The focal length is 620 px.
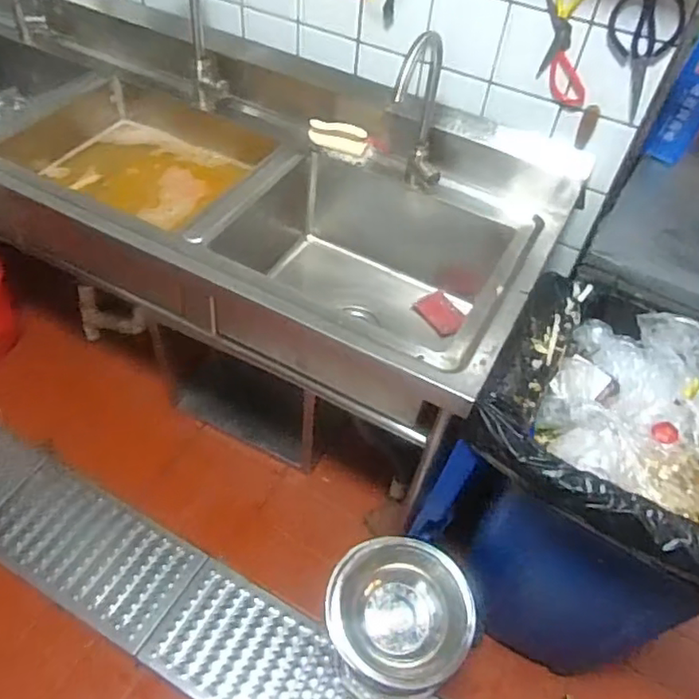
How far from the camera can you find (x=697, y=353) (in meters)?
1.058

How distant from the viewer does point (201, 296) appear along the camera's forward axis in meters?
1.261

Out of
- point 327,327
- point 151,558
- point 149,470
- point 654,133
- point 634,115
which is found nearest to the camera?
point 327,327

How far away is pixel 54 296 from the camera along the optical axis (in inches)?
73.12

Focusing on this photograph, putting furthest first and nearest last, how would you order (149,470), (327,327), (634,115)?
(149,470) > (634,115) > (327,327)

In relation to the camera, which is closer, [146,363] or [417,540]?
[417,540]

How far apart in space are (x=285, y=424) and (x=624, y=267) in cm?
93.4

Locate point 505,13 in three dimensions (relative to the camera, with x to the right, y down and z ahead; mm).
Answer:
(279, -602, 1145)

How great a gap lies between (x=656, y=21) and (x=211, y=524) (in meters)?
1.443

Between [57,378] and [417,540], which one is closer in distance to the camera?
[417,540]

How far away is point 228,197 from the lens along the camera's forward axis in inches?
48.33

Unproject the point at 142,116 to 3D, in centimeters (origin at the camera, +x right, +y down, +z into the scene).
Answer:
(-51.7, -58.0, 156.0)

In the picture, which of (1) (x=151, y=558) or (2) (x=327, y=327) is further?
(1) (x=151, y=558)

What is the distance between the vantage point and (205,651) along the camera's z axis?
4.583 ft

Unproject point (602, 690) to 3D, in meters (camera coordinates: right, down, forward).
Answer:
(0.600, 0.812, 1.474)

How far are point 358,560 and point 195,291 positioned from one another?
0.632 meters

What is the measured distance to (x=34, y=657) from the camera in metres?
1.356

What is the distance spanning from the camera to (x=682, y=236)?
4.032 feet

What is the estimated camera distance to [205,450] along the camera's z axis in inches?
68.24

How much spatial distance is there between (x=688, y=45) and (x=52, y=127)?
1.375 m

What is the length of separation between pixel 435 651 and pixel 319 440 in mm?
612

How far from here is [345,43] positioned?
51.85 inches

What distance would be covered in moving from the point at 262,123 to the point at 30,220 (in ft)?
1.979
